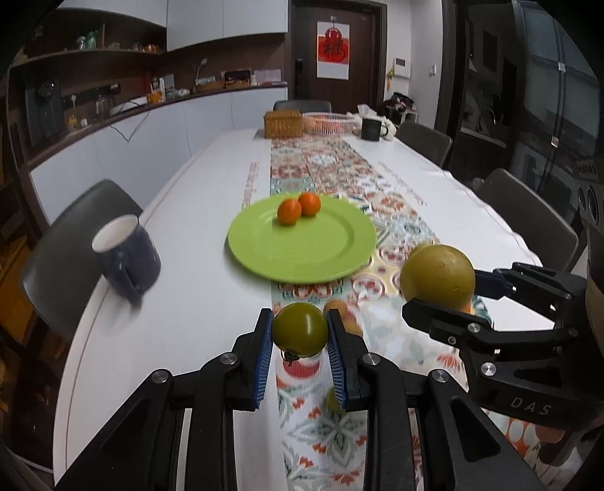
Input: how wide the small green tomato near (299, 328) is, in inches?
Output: 1.0 in.
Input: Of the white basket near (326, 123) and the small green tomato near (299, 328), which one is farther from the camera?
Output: The white basket.
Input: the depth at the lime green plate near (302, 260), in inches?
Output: 12.4 in.
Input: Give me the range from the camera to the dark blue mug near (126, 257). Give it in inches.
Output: 9.0 in.
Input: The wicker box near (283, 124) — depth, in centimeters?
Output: 82.7 cm.
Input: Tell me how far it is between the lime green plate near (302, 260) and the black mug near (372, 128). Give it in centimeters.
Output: 81.4 cm.
